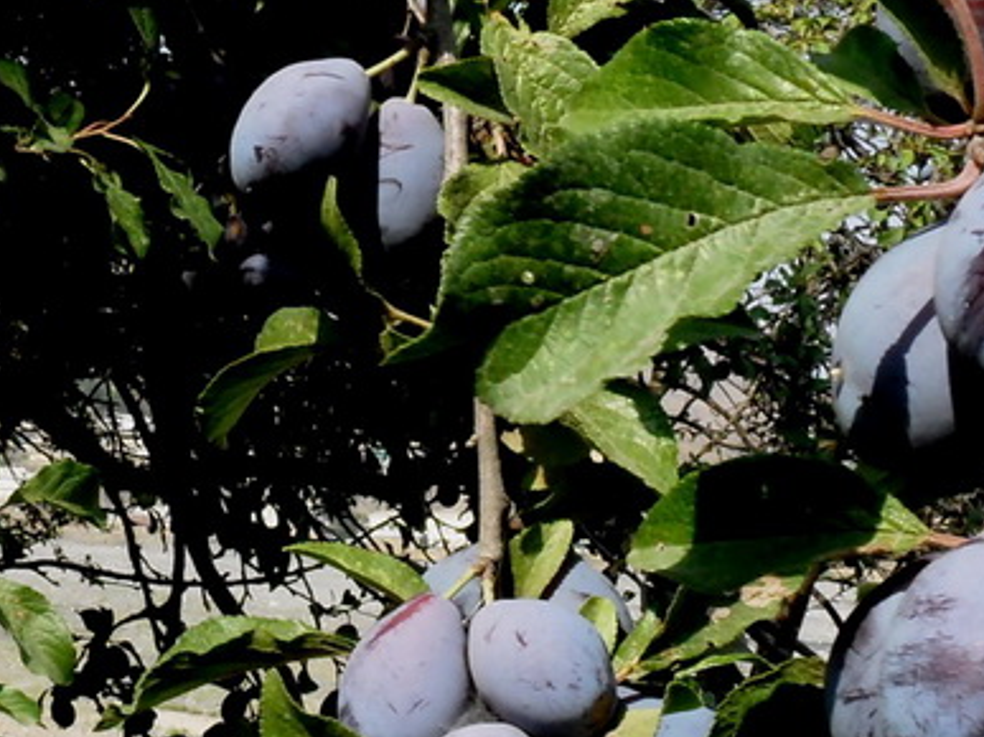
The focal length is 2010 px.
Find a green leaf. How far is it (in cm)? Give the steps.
Location: (626, 250)
Edge pixels: (451, 306), (832, 163)
Apparent size = sqrt((832 - 451)^2 + (306 - 163)^2) = 407 px
Actual size: about 6.7 cm
Distance from the camera = focal length * actual size / apparent size = 2010 * 6.7 / 407 = 33.1 cm
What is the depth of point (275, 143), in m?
0.572
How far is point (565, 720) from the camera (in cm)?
45.6
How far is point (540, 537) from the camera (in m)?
0.501
